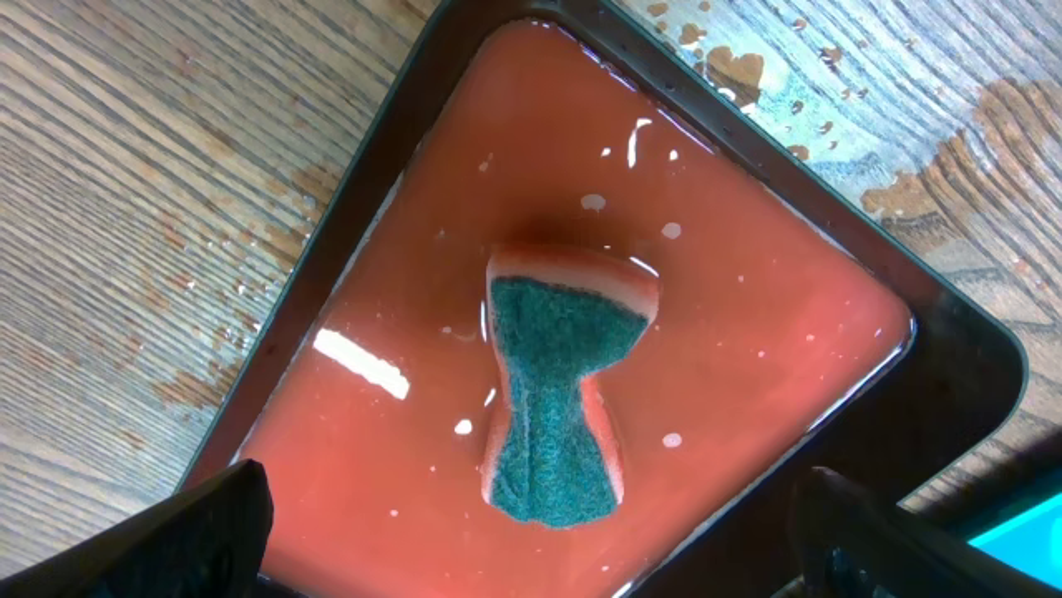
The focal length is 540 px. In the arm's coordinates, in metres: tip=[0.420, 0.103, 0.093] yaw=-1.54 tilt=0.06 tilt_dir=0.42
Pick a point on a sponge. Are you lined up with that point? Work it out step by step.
Sponge: at (573, 299)
Going straight down, the gripper lands at: (535, 326)
Error right in the image ≈ 0.011 m
Error up in the image ≈ 0.010 m
Image right, in the arm's axes = (cos(yaw), sin(yaw)) = (cos(-1.54), sin(-1.54)) = (0.031, -1.000)
Image up, in the arm's axes = (-sin(yaw), cos(yaw)) = (1.000, 0.031)
Move = error right × image right + error up × image up = 0.011 × (0.031, -1.000) + 0.010 × (1.000, 0.031) = (0.010, -0.011) m
Target = tip + move = (0.420, 0.103) + (0.010, -0.011) = (0.430, 0.092) m
Distance to move = √(0.010² + (-0.011)²) = 0.015 m
Lined up (within 0.02 m)? 0.015 < 0.02, so yes
